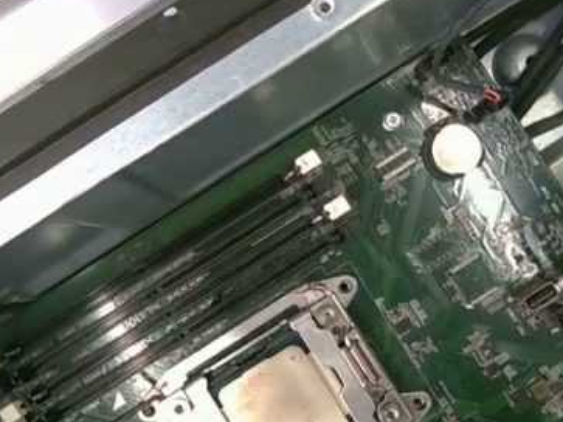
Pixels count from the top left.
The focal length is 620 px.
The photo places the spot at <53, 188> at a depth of 101 millimeters.
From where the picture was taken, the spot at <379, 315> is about 249 millimeters away.
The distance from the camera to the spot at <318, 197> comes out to 246 millimeters.
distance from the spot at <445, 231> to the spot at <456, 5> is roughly 88 millimeters
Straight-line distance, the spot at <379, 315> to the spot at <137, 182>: 124 millimeters.
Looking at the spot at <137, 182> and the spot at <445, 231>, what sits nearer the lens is the spot at <137, 182>.
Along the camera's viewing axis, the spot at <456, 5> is 212 millimeters out.
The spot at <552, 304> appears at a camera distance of 250 millimeters.
